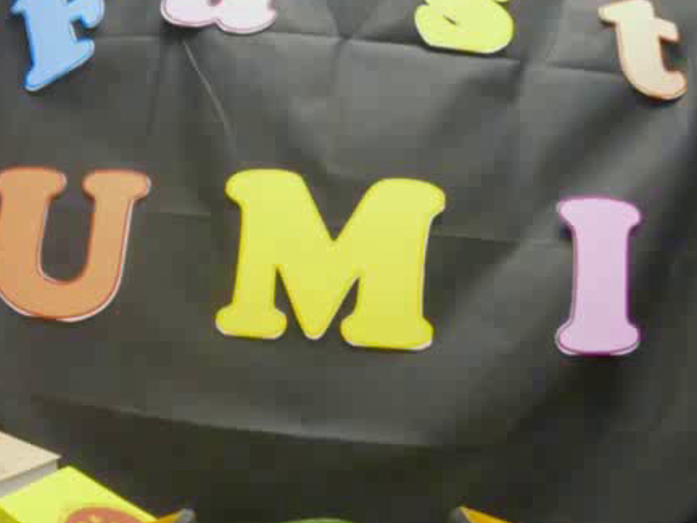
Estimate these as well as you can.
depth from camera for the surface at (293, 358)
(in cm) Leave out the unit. 80.7
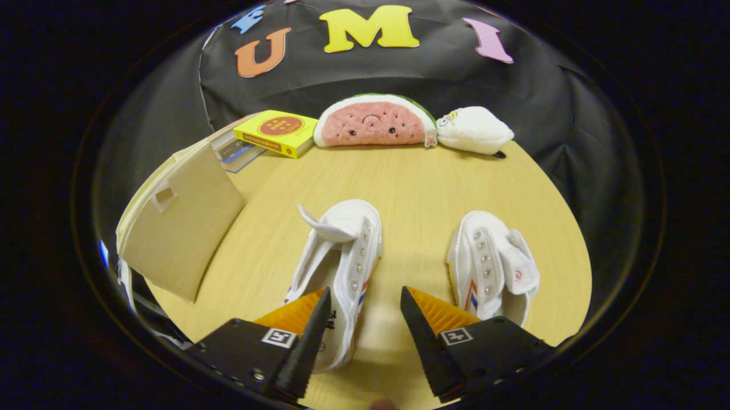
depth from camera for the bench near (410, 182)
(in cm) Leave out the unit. 32.0
